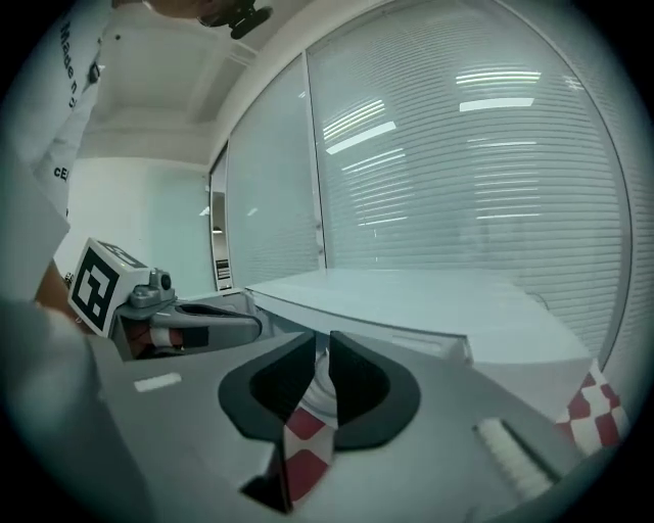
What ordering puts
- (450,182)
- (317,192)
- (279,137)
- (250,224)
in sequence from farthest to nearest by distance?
(250,224)
(279,137)
(317,192)
(450,182)

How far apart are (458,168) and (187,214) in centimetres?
302.7

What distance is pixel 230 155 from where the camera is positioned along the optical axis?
4.463 feet

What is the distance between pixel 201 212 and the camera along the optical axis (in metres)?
2.049

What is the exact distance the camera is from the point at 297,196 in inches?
30.34

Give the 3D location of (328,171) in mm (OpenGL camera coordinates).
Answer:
(4, 384, -627)

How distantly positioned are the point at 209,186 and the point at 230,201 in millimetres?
1375

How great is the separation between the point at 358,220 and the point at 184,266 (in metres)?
2.673

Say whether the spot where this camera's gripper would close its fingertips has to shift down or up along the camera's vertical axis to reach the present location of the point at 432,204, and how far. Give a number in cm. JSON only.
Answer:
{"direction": "up", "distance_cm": 21.7}

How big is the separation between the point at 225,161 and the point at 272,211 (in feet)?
5.860

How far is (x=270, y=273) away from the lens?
0.993 meters

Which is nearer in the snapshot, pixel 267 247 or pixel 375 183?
pixel 375 183

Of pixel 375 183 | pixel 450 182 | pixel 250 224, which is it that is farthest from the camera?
pixel 250 224

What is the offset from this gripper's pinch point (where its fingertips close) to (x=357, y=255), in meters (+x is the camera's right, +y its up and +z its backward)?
(0.122, 0.063, -0.486)

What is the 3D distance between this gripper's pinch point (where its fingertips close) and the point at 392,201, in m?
0.499

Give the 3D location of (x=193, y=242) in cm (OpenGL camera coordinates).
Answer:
(-210.4, 24.9, -197.6)

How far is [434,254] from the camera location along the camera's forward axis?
1.376 ft

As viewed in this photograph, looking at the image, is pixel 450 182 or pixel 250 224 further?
pixel 250 224

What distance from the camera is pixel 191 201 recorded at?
1904mm

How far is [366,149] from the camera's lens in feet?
1.657

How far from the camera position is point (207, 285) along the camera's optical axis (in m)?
2.152

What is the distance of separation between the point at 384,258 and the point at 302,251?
41.2cm

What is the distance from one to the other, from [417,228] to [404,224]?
0.045 metres

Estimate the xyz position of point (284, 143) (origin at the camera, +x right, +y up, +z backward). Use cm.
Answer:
(-26.3, 70.5, -80.1)

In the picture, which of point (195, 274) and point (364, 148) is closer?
point (364, 148)

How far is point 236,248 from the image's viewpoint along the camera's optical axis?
1347mm

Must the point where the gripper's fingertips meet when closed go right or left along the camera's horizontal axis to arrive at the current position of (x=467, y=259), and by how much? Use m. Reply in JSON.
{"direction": "right", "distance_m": 0.413}
